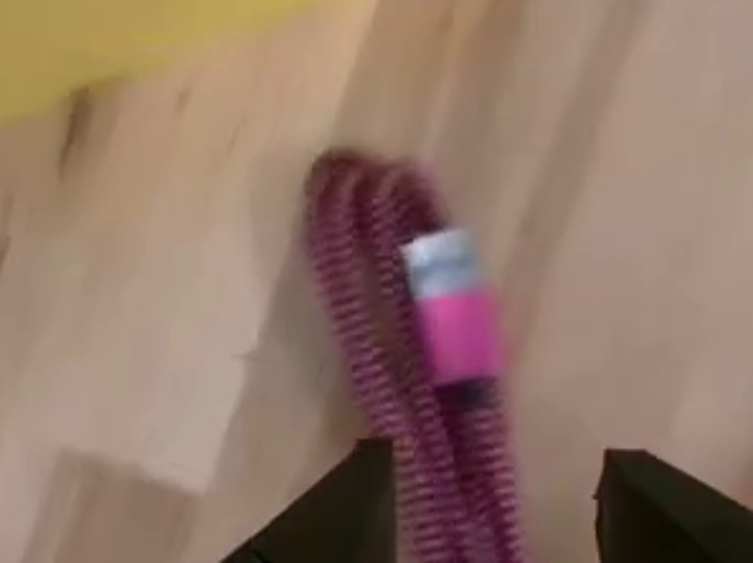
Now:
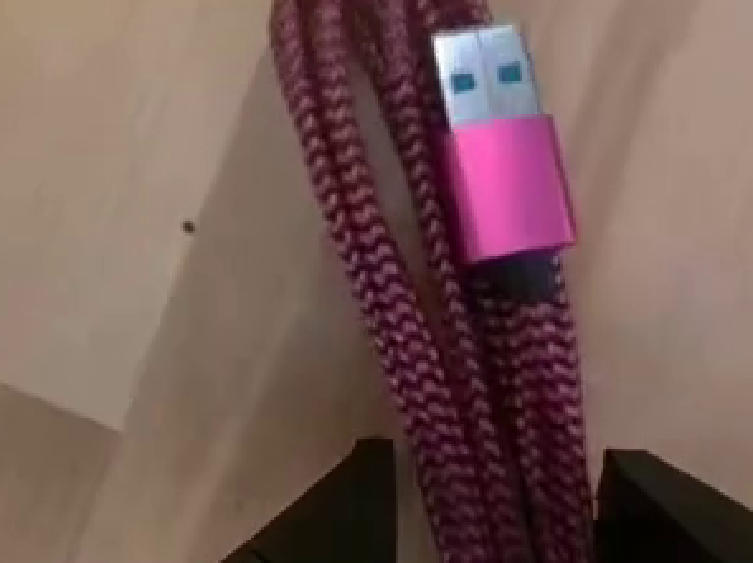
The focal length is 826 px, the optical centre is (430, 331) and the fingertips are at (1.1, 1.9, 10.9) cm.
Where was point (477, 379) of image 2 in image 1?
[443, 448]
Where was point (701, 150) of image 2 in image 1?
[587, 298]
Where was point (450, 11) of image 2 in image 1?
[420, 216]
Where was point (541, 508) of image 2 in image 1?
[486, 538]
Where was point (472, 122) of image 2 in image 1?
[435, 294]
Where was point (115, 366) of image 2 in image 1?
[198, 452]
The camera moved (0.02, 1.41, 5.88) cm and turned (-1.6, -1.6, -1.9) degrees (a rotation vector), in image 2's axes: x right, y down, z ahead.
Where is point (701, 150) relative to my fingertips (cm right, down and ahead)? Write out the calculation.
Match in image 1: (587, 298)
Lens distortion: small
With the camera's turn undone = (587, 298) rotated by (1.6, 1.6, 1.9) degrees = (613, 280)
Shift in y = 280 - 150 = 130 px
Pixels from centre = 280 - 331 = -51 px
Depth = (focal length * move down - pixels from centre * move ahead) / shift = (826 * 1.41 - (-51) * 5.88) / 130 = (1164.66 - (-299.88)) / 130 = 1464.54 / 130 = 11.3 cm
Right of the camera = (x - centre x) * depth / focal length = (701 - 430) * 11.3 / 826 = 3.7 cm
Down from the camera = (y - centre y) * depth / focal length = (150 - 331) * 11.3 / 826 = -2.5 cm
From the fingertips = (right, down, depth) - fingertips = (3.7, -2.5, 11.3) - (1.1, 1.9, 10.9) = (2.6, -4.4, 0.4) cm
If I closed now, would that point be between the fingertips? no
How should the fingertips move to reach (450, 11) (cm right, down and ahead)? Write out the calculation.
Match in image 1: (420, 216)
Lens distortion: small
With the camera's turn undone = (420, 216) rotated by (1.6, 1.6, 1.9) degrees = (447, 192)
Shift in y = 192 - 11 = 181 px
Pixels from centre = 192 - 331 = -139 px
Depth = (focal length * move down - pixels from centre * move ahead) / shift = (826 * 1.41 - (-139) * 5.88) / 181 = (1164.66 - (-817.32)) / 181 = 1981.98 / 181 = 11.0 cm
Right of the camera = (x - centre x) * depth / focal length = (450 - 430) * 11.0 / 826 = 0.3 cm
Down from the camera = (y - centre y) * depth / focal length = (11 - 331) * 11.0 / 826 = -4.3 cm
From the fingertips = (right, down, depth) - fingertips = (0.3, -4.3, 11.0) - (1.1, 1.9, 10.9) = (-0.8, -6.2, 0.1) cm
If I closed now, would that point be between the fingertips? no
